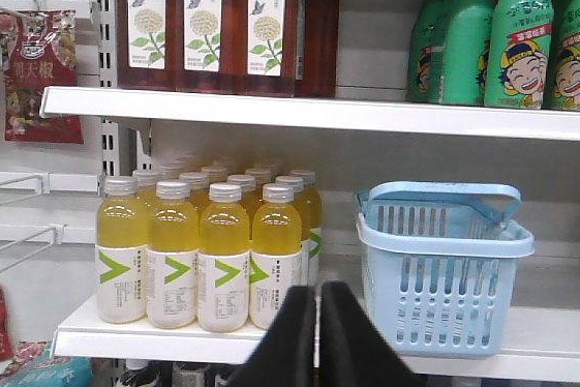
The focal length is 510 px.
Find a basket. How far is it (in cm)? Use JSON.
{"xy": [441, 300], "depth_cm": 58.1}
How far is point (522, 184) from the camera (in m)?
0.937
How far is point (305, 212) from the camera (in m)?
0.711
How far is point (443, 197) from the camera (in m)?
0.786
